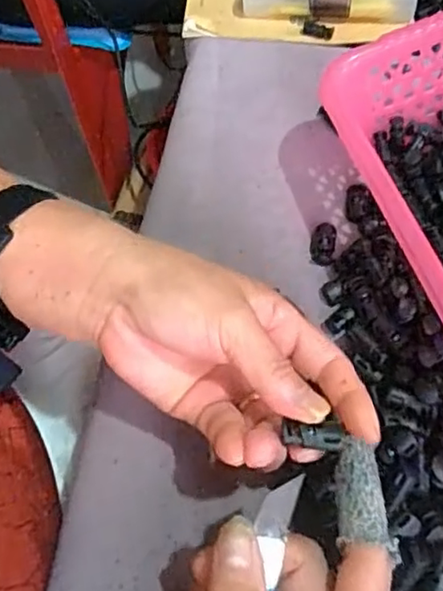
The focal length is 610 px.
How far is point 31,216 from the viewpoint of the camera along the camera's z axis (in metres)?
0.301

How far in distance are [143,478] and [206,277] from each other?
4.72 inches

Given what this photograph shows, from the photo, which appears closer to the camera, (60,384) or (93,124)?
(60,384)

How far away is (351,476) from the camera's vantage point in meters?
0.278

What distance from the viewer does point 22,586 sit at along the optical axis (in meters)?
0.312

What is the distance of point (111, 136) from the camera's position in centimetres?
91.1

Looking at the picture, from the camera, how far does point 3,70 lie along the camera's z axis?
869 millimetres

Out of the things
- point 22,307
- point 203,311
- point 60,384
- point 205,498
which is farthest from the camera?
point 60,384

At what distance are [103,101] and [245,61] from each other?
1.444 feet

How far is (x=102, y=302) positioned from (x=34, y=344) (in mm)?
185

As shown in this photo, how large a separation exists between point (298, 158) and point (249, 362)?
0.212 m

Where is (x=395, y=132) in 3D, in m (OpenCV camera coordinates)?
(0.122, -0.117, 0.414)

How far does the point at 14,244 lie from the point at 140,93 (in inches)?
40.13

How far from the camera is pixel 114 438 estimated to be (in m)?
0.353

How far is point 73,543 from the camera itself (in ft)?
1.090

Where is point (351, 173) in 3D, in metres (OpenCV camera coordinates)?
(0.093, -0.090, 0.429)

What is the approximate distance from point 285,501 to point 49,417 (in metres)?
0.222

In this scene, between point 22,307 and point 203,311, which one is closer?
point 203,311

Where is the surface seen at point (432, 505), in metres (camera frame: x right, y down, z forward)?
(0.101, 0.096, 0.317)

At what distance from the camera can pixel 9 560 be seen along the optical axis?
0.310m

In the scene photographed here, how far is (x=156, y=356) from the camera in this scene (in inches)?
11.72

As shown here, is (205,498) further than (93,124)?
No

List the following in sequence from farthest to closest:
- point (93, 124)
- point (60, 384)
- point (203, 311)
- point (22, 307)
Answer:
point (93, 124)
point (60, 384)
point (22, 307)
point (203, 311)
